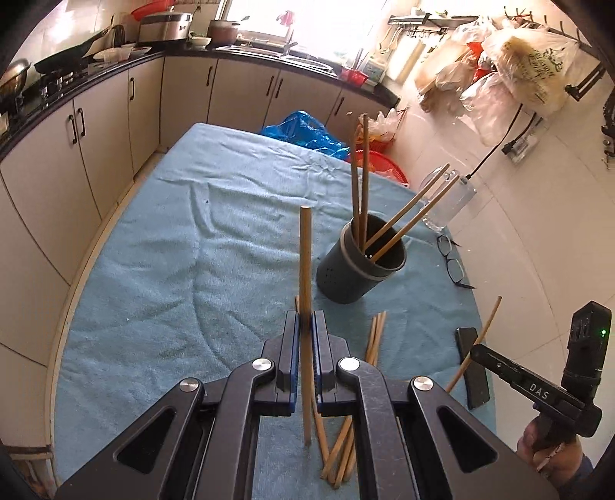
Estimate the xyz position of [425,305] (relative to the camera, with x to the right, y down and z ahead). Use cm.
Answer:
(21.0, 8.7, 37.3)

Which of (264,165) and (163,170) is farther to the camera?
(264,165)

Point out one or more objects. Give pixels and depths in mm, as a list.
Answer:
- dark utensil holder [359, 265]: 249 mm
- desk [153, 307]: 221 mm

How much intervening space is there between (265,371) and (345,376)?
2.8cm

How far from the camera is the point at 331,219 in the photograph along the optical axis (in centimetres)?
41.0

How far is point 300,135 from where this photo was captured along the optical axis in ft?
2.66

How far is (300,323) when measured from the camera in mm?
117

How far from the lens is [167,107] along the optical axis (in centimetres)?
110.3

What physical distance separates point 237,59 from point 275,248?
1.27 m

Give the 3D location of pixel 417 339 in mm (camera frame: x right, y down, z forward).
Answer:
(175, 131, 326)

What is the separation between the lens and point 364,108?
3.883 feet

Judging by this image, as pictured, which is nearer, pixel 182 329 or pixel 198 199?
pixel 182 329

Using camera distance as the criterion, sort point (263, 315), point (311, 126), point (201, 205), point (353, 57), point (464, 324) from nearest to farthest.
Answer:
point (263, 315), point (201, 205), point (464, 324), point (311, 126), point (353, 57)

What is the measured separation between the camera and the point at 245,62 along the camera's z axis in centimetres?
94.5

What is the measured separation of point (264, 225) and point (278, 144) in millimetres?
260

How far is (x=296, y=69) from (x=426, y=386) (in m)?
1.43

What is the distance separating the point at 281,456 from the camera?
17.8 centimetres

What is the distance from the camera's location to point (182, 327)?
224 mm
